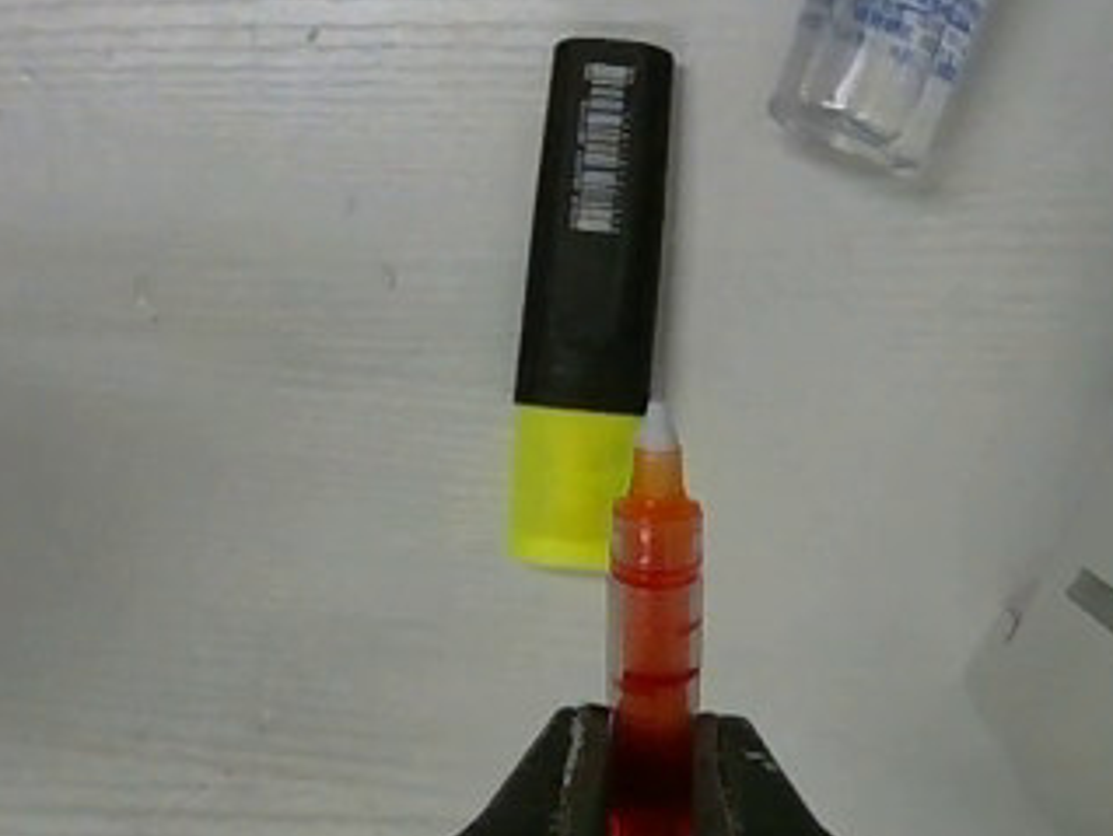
Question: The yellow highlighter seen at 603,162 — how wide is it in reality?
Answer: 26 millimeters.

Question: Which sits further from the lens, the orange pen seen at 656,522 or the yellow highlighter seen at 603,162?
A. the yellow highlighter
B. the orange pen
Answer: A

Question: how big is the yellow highlighter seen at 603,162 lengthwise
A. 222 millimeters
B. 104 millimeters
Answer: B

